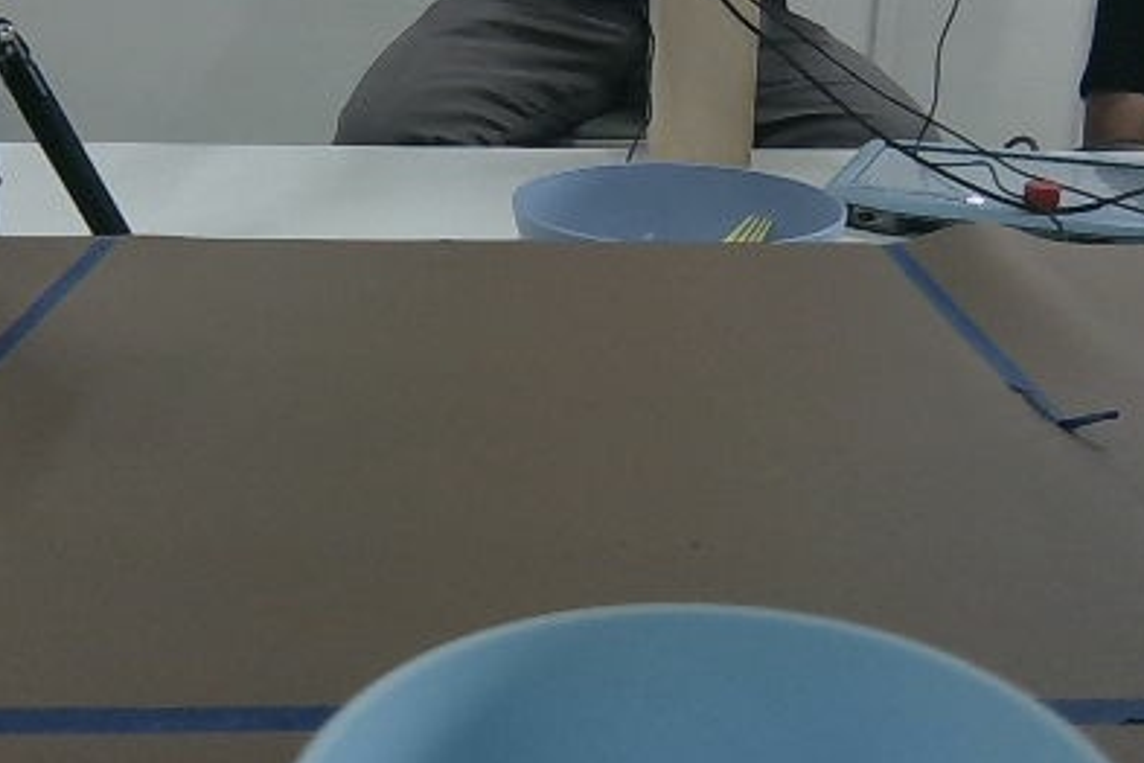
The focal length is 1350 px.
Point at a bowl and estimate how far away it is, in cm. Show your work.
Pixel: (627, 202)
Opposite edges: (513, 203), (842, 203)
Size in the image = 842 - 513 = 329 px
True size: about 19.7 cm
Depth = focal length * true size / size in the image = 1350 * 19.7 / 329 = 80.8 cm
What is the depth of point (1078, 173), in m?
1.179
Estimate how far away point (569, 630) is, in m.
0.194
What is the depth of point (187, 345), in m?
0.547
